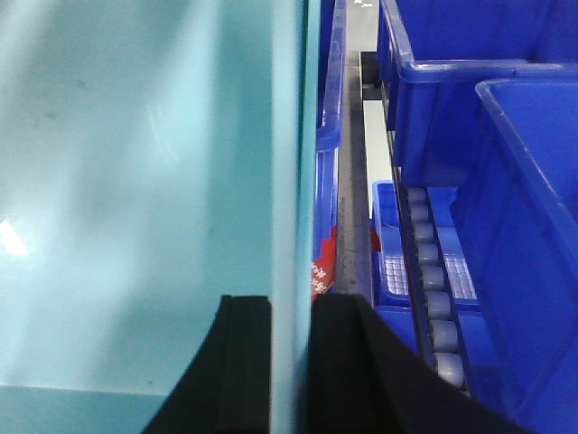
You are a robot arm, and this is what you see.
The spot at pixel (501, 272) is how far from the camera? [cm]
41.5 cm

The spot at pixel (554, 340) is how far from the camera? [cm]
31.3 cm

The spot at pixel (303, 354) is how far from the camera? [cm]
9.8 cm

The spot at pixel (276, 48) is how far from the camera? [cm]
13.9 cm

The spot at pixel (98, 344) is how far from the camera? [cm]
22.6 cm

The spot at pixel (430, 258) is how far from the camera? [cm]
52.0 cm

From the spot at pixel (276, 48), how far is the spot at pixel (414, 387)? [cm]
10.5 cm

